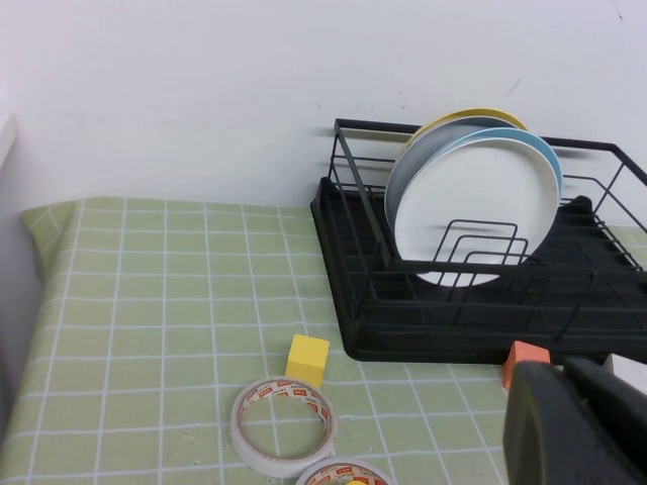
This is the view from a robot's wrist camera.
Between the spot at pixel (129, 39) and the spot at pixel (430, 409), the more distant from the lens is the spot at pixel (129, 39).
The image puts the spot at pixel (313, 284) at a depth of 71 centimeters.
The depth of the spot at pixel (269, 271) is 72 centimeters.
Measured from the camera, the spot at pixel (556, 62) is 79 centimeters away.
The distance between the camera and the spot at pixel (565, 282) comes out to 78 centimeters.
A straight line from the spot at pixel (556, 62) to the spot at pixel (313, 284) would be 42 centimeters long.
